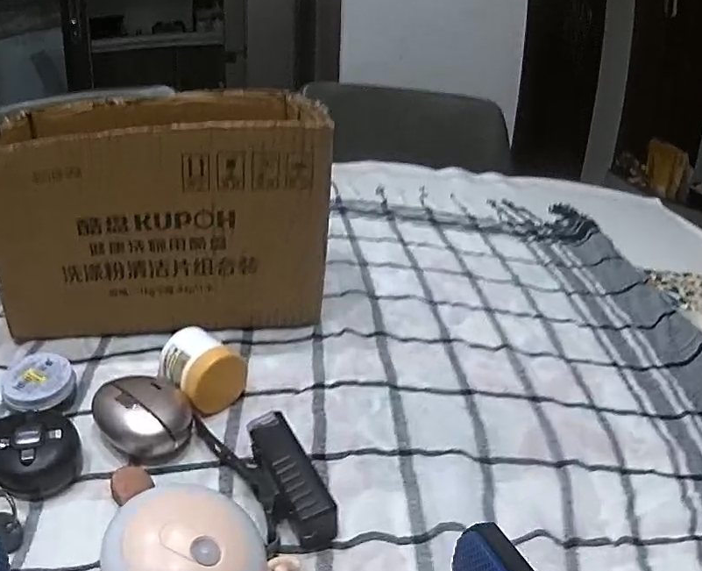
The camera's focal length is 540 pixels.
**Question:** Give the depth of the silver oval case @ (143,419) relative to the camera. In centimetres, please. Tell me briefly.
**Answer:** The depth of the silver oval case @ (143,419) is 26.1 cm.

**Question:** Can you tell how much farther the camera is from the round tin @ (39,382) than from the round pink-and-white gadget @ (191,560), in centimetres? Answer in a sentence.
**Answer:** Behind the round pink-and-white gadget @ (191,560), at a greater camera distance, sits the round tin @ (39,382), by 10.3 cm.

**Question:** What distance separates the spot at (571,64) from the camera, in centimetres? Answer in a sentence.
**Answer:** The range from the camera to the spot at (571,64) is 288.2 cm.

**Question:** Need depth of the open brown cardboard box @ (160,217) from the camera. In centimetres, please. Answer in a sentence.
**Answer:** The scene depth at the open brown cardboard box @ (160,217) is 32.4 cm.

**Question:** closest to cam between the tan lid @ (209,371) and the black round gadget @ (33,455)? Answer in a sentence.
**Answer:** Of the tan lid @ (209,371) and the black round gadget @ (33,455), the one in front from the camera's view is the black round gadget.

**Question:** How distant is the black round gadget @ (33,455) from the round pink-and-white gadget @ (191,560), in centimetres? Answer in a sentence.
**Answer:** A straight line from the round pink-and-white gadget @ (191,560) to the black round gadget @ (33,455) would be 11.1 cm long.

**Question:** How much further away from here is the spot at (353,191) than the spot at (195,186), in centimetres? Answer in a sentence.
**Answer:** The extra depth of the spot at (353,191) over the spot at (195,186) is 36.7 cm.

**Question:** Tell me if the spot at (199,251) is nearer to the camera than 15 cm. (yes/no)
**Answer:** no

